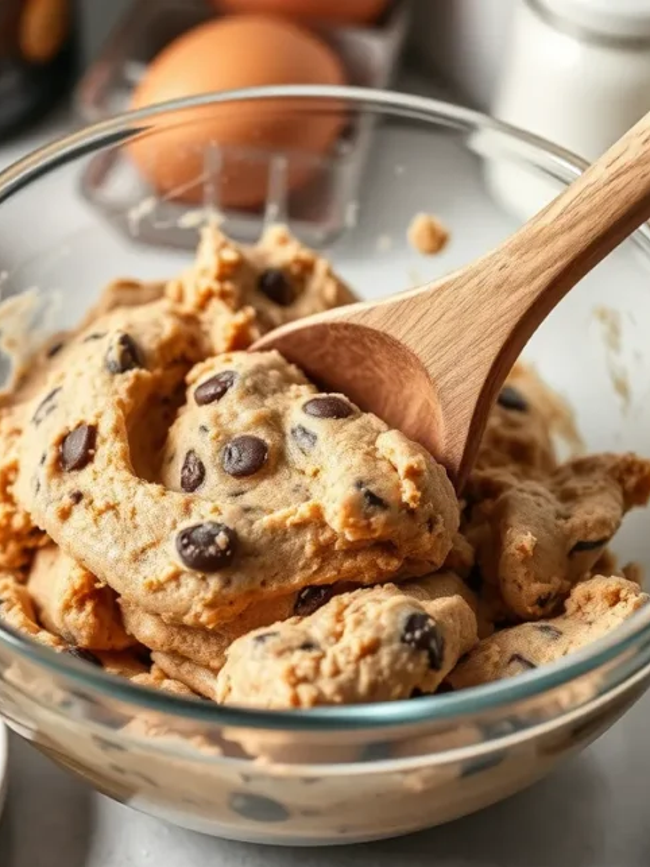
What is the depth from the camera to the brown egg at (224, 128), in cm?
58.4
